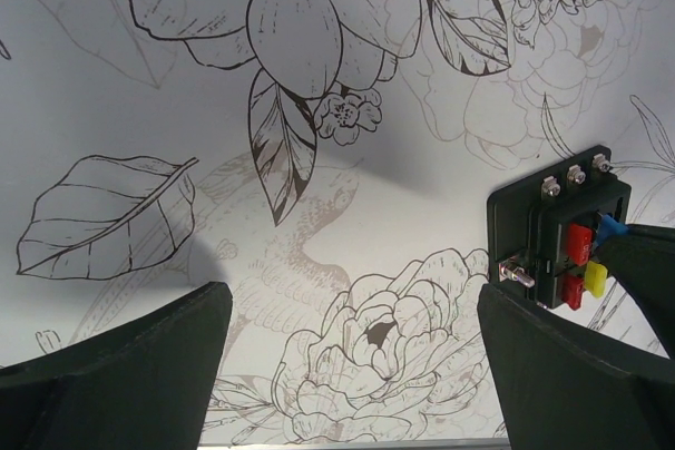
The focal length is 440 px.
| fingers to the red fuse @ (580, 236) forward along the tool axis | 0.04 m |
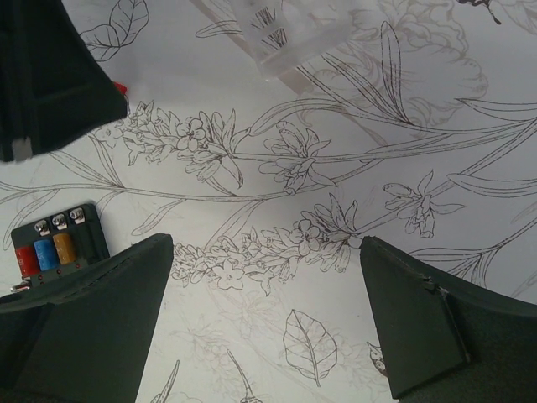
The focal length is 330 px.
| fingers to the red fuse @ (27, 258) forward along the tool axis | 0.03 m |
